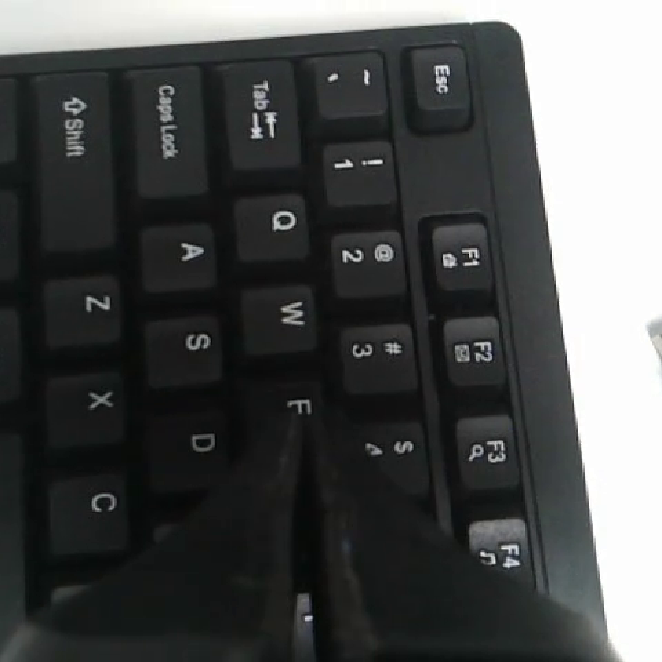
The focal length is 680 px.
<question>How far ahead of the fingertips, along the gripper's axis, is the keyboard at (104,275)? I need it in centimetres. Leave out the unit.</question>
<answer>2.8</answer>
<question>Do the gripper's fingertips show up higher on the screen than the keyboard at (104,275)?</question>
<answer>no</answer>
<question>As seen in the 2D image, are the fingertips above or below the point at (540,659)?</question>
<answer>above</answer>
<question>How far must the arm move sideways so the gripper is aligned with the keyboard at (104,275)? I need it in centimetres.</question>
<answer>left: 4.0</answer>
